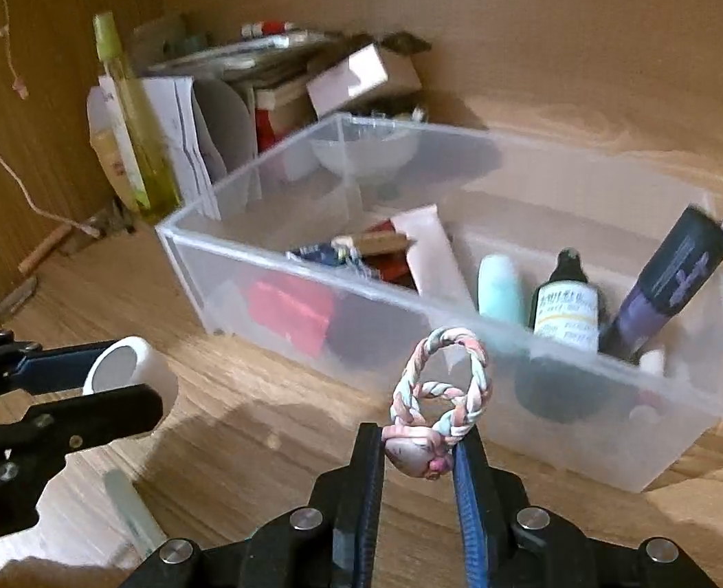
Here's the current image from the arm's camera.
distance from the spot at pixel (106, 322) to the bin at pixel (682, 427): 13.8in
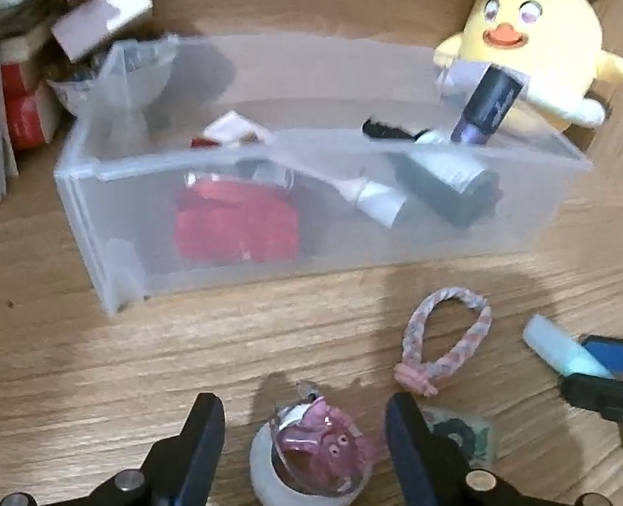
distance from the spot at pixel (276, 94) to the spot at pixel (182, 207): 6.8in
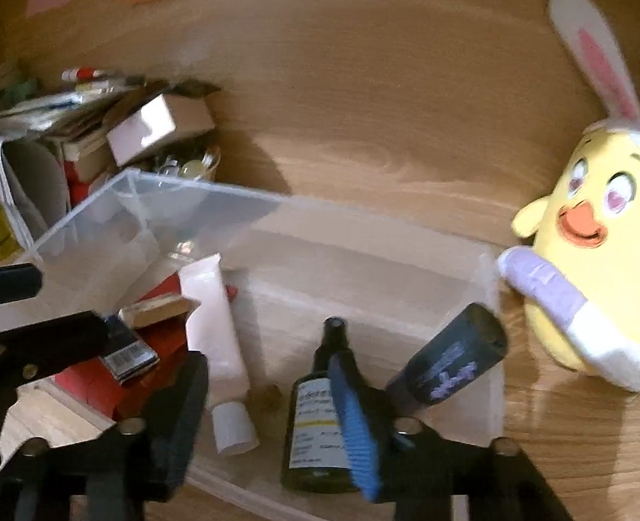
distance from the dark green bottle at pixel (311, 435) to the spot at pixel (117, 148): 10.8in
